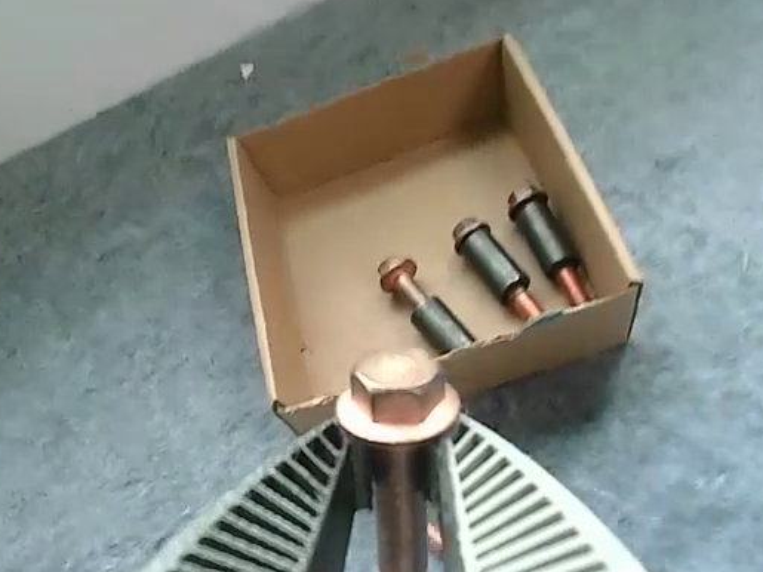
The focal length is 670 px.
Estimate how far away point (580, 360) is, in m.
0.30
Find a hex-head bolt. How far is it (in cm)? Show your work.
Location: (541, 227)
Opposite edges: (535, 254), (569, 236)
Span in the image = √((569 − 535)² + (254 − 236)²) = 38 px
True span ≈ 1.8 cm
Distance = focal length × true span / span in the image = 670 × 1.8 / 38 = 31.7 cm
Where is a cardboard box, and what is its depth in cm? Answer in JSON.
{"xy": [363, 180], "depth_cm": 37.1}
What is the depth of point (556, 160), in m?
0.31
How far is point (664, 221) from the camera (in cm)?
32.2
